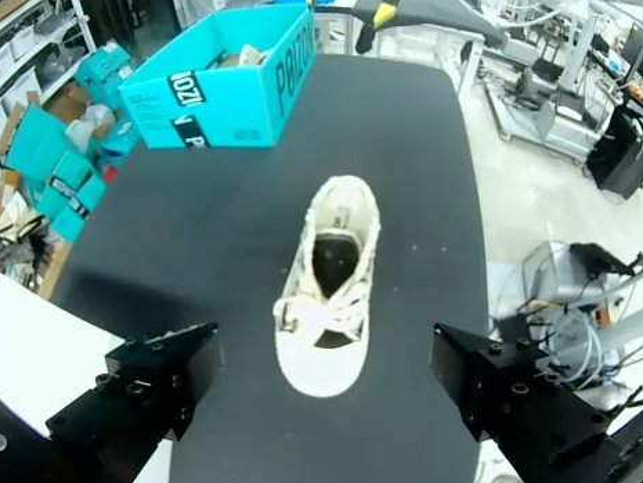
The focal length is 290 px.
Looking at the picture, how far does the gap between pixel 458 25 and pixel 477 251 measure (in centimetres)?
118.6

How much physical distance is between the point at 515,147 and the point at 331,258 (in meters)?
1.89

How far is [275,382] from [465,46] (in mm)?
1493

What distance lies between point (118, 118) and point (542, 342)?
8.139 feet

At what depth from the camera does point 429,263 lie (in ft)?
1.19

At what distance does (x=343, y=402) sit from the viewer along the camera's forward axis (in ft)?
0.93

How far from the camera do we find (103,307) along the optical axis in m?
0.33

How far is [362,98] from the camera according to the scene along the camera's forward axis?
1.810ft

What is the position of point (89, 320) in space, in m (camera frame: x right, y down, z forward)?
(-0.342, 0.121, 0.319)

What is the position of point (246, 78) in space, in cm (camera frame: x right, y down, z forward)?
(-10.6, -22.9, 35.7)

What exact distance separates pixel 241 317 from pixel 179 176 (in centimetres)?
27.4

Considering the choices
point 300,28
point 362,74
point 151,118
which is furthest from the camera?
point 362,74

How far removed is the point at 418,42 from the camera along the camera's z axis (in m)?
1.68

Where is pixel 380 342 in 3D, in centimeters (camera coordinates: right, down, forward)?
(6.7, 11.6, 31.6)

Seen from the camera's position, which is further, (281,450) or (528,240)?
(528,240)

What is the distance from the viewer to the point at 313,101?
546 mm

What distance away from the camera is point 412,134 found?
493mm

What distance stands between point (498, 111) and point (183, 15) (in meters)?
3.26

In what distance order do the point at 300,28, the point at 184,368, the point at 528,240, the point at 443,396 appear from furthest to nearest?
1. the point at 528,240
2. the point at 300,28
3. the point at 443,396
4. the point at 184,368

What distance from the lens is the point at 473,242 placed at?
0.38 metres

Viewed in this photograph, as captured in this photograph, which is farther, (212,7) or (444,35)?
(212,7)

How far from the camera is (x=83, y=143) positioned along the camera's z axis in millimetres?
1224

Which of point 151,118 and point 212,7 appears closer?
point 151,118
